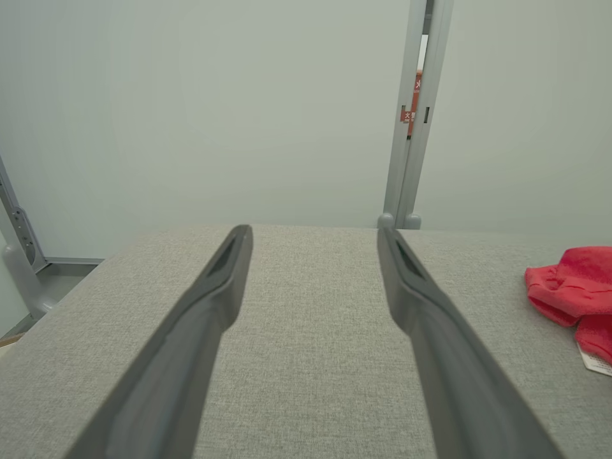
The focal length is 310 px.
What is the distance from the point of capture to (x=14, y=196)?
79.2cm

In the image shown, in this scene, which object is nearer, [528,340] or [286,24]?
[528,340]

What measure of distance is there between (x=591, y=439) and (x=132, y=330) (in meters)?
0.353

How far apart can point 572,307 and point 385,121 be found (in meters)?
0.530

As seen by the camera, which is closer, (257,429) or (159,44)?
(257,429)

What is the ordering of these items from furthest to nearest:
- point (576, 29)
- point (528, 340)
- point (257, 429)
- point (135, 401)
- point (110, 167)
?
point (110, 167)
point (576, 29)
point (528, 340)
point (257, 429)
point (135, 401)

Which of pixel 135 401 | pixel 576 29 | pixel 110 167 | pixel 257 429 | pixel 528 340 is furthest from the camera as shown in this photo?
pixel 110 167

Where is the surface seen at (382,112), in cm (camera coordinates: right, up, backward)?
(16.8, 25.7, -67.3)

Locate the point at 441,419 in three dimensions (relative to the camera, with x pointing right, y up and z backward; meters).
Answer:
(0.027, -0.037, -0.061)

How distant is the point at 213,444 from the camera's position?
19.7cm

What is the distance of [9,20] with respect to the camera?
593 millimetres

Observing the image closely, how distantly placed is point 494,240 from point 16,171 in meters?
1.061

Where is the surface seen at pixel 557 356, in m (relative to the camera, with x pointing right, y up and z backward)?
(0.203, -0.103, -0.249)

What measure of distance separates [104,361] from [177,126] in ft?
1.894

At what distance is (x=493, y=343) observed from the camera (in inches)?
10.30

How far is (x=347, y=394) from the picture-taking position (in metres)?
0.224

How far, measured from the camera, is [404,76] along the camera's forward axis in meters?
0.638

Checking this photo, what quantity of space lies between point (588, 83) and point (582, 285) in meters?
0.617

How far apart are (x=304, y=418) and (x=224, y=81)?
64.8cm

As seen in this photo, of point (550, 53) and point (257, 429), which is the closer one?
point (257, 429)

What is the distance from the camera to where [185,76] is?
0.647m

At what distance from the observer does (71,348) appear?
26.6 cm

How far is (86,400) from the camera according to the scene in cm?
22.1
